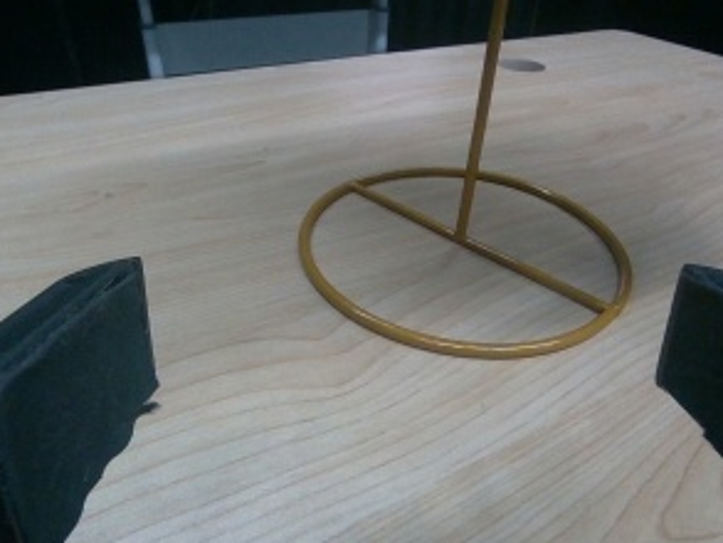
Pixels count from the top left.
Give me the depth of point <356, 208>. 29.5 cm
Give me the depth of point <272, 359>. 20.2 cm
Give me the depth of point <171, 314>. 22.1 cm
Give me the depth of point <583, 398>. 19.3 cm
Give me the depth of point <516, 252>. 26.6 cm
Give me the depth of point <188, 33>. 159.8 cm
